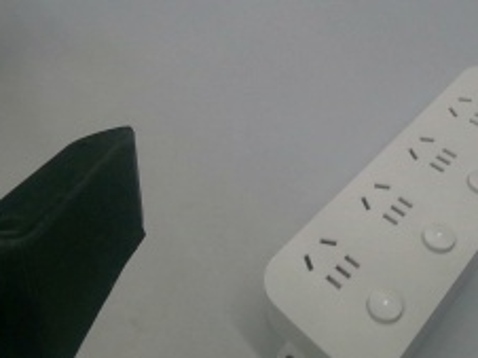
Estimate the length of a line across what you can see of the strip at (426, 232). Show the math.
Physical size ≈ 6.5 cm
Opposite edges: (353, 180), (469, 263)
Size in pixels = √((469 - 353)² + (263 - 180)²) = 143 px
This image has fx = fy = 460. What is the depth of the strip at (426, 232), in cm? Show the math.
Depth = focal length · physical size / size in pixels = 460 · 6.5 / 143 = 20.9 cm
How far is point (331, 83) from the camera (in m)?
0.335
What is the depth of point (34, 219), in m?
0.061
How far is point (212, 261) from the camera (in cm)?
24.1
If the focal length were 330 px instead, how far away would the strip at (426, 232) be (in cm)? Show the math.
Depth = focal length · physical size / size in pixels = 330 · 6.5 / 143 = 15.0 cm
